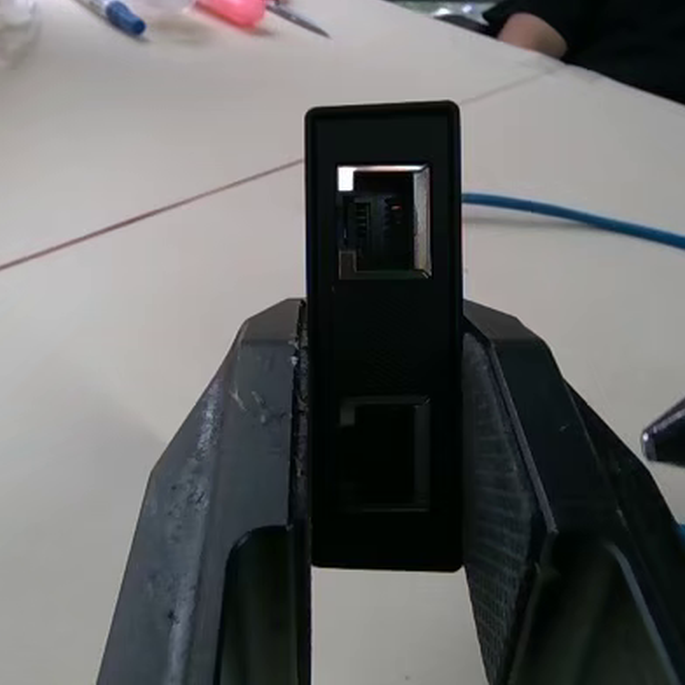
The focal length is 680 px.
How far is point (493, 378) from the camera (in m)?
0.071
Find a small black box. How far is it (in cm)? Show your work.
Pixel: (381, 355)
Edges: (384, 105), (384, 568)
Size in the image = 568 - 105 = 463 px
Physical size ≈ 5.5 cm
Distance = focal length * physical size / size in the image = 680 * 5.5 / 463 = 8.1 cm
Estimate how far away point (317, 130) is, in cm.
8.5
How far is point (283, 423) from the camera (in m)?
0.066
